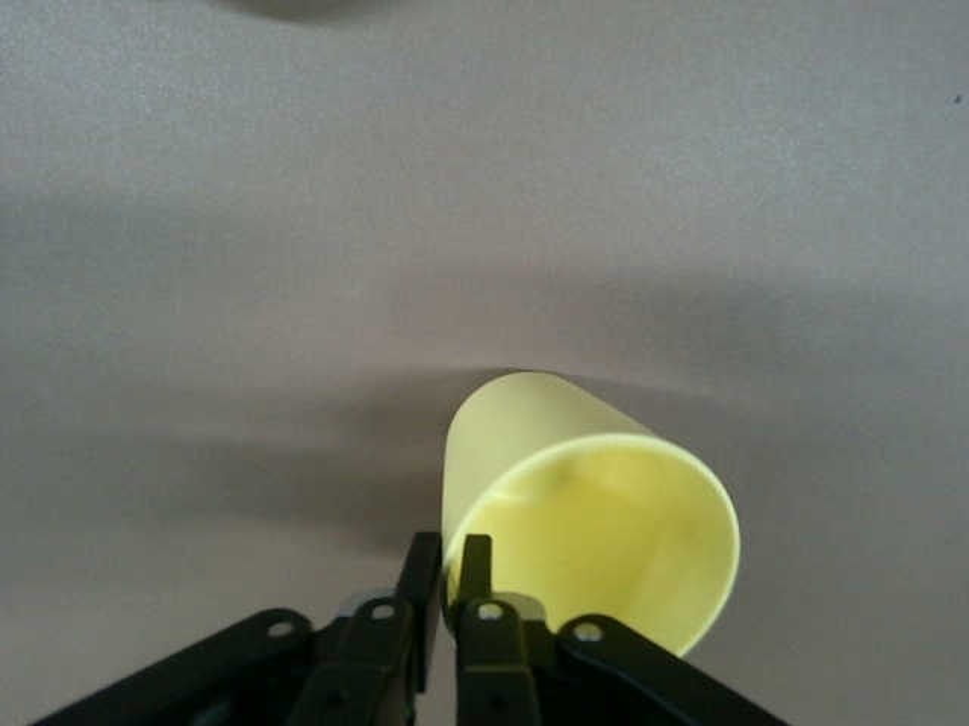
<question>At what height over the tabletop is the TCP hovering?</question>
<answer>2.5 in.</answer>
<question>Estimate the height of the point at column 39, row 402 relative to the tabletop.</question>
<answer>0.0 in.</answer>
